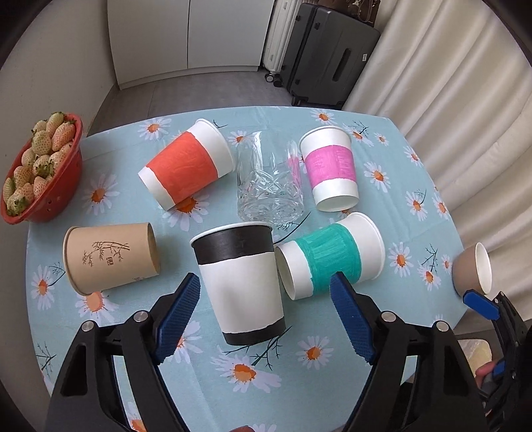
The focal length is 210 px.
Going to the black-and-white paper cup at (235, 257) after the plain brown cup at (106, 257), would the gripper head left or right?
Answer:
Right
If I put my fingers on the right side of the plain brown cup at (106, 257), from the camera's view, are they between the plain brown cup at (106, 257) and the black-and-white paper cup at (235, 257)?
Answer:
Yes
